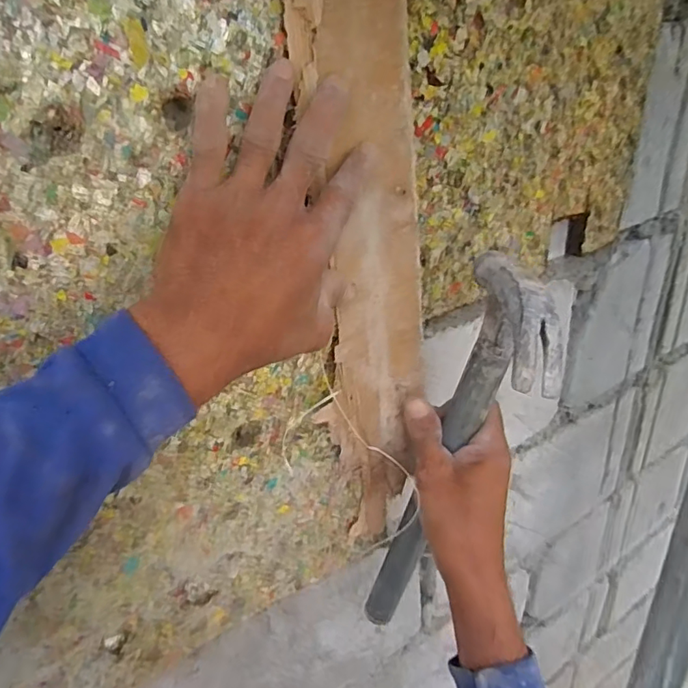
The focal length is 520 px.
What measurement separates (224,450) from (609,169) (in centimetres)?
43.2

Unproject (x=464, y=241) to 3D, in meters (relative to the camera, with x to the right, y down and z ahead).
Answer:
(0.095, -0.083, 0.425)

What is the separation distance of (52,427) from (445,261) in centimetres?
31.0

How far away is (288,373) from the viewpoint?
36.3 centimetres

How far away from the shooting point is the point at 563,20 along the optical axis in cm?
39.0

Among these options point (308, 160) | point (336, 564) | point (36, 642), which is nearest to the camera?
point (308, 160)

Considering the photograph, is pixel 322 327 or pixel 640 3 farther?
pixel 640 3

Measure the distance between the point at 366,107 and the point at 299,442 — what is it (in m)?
0.236

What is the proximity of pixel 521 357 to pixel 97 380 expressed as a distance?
0.762 ft

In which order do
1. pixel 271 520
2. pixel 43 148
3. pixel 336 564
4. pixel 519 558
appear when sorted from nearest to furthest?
pixel 43 148
pixel 271 520
pixel 336 564
pixel 519 558

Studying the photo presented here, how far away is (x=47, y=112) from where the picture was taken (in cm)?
21.8

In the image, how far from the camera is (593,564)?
97.1 cm

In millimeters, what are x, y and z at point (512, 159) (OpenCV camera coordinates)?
(132, -148, 420)

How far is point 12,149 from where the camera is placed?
21.8 cm

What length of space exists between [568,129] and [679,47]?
183mm

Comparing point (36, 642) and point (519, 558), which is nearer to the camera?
point (36, 642)

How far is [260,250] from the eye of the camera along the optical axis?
0.836ft

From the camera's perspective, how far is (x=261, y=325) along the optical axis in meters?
0.253

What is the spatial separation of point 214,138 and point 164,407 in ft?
0.451

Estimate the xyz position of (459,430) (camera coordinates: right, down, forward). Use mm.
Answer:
(83, 62, 402)

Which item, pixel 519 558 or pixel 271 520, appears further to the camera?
pixel 519 558

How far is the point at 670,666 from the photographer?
65.6 centimetres

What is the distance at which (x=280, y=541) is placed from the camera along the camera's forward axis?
0.412m
